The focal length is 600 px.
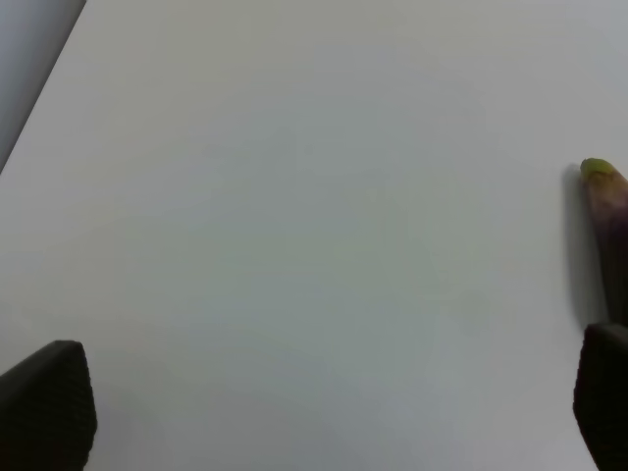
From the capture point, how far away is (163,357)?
372mm

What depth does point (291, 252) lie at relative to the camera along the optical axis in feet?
1.361

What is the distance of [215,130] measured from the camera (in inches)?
18.51

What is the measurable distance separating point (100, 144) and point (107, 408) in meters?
0.204

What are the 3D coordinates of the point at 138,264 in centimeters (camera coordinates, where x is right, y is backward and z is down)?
(-12.0, -40.6, 1.9)

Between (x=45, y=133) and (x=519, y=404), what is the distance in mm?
388

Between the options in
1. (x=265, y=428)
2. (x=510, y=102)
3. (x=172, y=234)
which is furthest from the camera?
(x=510, y=102)

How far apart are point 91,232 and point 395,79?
0.893 ft

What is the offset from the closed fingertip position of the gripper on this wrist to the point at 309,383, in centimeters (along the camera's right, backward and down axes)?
(-0.8, -24.7, 6.2)

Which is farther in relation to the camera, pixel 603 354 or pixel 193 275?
pixel 193 275

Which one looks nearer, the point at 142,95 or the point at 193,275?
the point at 193,275

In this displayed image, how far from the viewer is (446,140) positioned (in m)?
0.473

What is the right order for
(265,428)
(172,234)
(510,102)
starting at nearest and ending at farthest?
(265,428), (172,234), (510,102)

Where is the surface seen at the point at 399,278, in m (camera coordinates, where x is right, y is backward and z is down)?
(0.056, -0.407, 0.028)

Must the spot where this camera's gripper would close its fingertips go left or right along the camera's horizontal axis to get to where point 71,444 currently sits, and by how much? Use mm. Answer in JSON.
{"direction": "left", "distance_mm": 49}

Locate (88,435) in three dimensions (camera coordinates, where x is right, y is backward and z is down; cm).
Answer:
(-4.5, -11.9, 3.9)

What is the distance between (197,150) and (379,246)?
0.158 meters

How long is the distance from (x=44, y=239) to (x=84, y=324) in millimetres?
73

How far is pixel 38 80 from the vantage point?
1.708 feet

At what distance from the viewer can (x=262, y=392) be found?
36.3cm

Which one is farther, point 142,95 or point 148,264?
point 142,95

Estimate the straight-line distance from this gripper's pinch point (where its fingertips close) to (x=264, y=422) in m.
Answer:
0.250

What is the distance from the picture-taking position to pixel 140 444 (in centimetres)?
34.5

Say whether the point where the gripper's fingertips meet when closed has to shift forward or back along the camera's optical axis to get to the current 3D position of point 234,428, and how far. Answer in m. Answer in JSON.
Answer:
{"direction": "forward", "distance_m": 0.231}

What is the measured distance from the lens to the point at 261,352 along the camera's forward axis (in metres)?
0.376

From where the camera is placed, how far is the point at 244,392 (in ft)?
1.189

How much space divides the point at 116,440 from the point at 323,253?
0.173 meters
